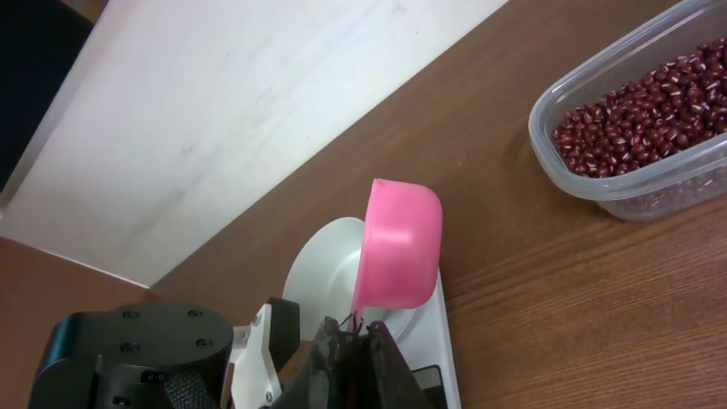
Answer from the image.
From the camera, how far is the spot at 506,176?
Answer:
It's roughly 36.5 cm from the lens.
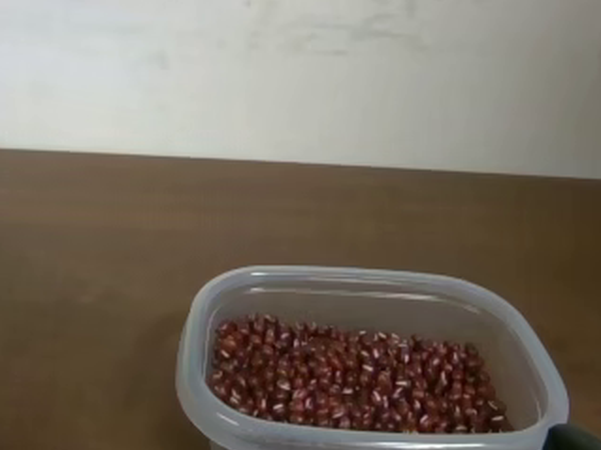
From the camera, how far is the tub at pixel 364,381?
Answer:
It's roughly 28.8 cm from the lens.
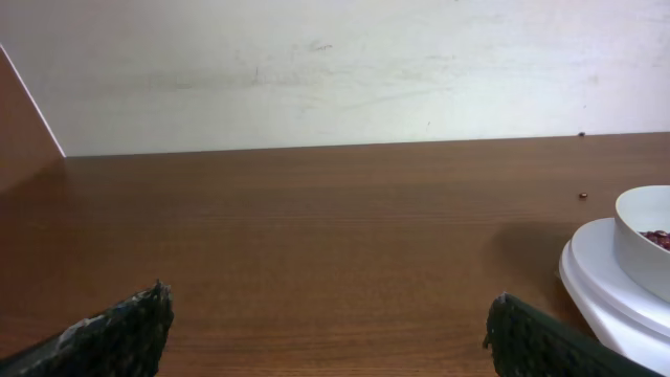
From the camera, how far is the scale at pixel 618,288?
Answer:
It's roughly 25.7 cm from the lens.
